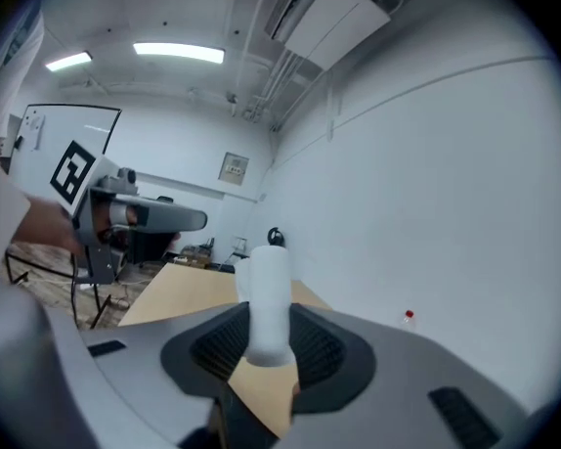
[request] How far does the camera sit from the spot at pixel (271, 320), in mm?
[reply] 93
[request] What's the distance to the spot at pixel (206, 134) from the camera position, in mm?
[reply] 2461
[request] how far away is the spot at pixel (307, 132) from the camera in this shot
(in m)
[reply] 1.791
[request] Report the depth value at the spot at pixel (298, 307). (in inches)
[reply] 3.8
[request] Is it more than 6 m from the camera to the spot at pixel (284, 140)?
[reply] nope
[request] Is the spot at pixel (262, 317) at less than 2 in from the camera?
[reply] nope
